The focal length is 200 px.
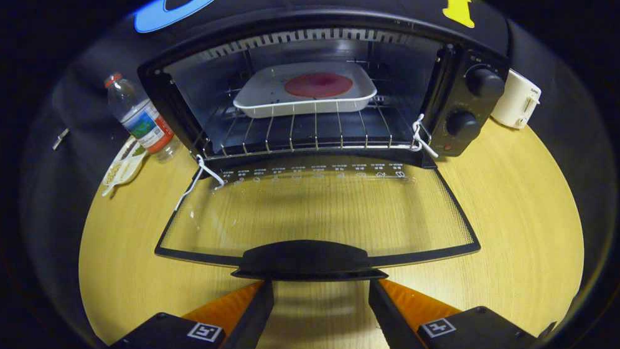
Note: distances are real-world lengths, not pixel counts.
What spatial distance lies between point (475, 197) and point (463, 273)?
4.14 inches

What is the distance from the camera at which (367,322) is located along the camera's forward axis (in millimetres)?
109

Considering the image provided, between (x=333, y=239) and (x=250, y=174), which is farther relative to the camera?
(x=250, y=174)

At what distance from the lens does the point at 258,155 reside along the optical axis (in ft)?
0.686

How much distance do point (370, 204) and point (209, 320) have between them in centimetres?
16.5

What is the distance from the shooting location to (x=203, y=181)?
8.14 inches

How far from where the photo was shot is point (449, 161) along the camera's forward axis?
207 millimetres

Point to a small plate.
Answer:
(124, 165)

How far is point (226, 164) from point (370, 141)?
0.511ft

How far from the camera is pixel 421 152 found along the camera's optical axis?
0.633 feet

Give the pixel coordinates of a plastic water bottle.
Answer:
[138, 118]

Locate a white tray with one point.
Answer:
(253, 100)

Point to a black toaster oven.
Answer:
(465, 93)

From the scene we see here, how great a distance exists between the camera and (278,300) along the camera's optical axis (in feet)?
0.417

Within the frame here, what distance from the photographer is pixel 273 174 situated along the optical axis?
0.204m

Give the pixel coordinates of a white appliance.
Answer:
[516, 100]

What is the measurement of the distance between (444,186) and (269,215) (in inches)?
7.32

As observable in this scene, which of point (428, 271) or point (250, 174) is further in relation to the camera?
point (250, 174)

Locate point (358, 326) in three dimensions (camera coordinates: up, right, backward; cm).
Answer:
(-13.4, 3.7, -10.7)

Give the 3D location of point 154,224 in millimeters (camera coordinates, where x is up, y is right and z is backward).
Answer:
(-59, -187, -177)

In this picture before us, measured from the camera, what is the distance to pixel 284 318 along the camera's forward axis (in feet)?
0.380

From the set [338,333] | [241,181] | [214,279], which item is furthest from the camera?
[241,181]
